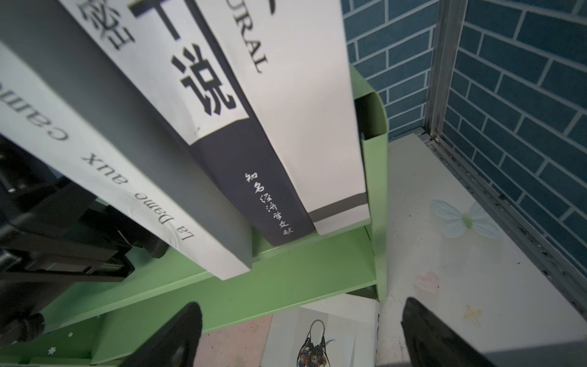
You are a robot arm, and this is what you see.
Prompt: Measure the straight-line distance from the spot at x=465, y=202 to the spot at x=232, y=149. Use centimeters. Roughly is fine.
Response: 48 centimeters

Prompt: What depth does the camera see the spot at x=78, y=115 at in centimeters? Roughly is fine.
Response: 7 centimeters

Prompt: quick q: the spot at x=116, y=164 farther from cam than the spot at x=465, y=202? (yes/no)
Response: no

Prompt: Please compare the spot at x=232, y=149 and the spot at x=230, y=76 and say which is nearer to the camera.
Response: the spot at x=230, y=76

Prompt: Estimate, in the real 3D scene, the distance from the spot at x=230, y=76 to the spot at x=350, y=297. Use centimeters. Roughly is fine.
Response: 35 centimeters

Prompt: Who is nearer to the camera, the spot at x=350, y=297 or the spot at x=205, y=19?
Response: the spot at x=205, y=19

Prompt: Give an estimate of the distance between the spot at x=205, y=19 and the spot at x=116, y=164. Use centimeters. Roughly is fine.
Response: 6 centimeters

